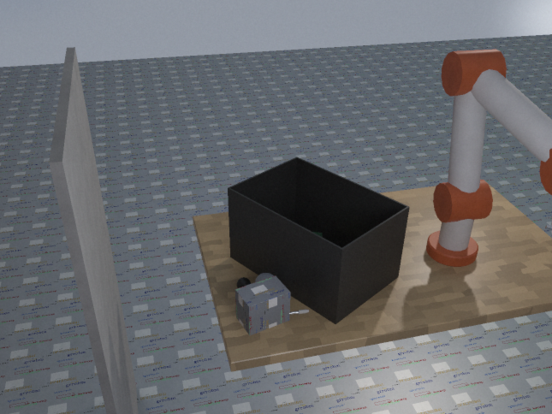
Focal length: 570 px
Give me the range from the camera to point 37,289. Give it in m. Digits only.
2.55
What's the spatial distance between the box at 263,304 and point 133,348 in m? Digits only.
1.14
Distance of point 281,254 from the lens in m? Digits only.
1.41
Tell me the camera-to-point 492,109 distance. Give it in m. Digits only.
1.35
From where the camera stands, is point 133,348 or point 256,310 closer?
point 256,310
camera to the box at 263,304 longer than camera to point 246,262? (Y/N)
N
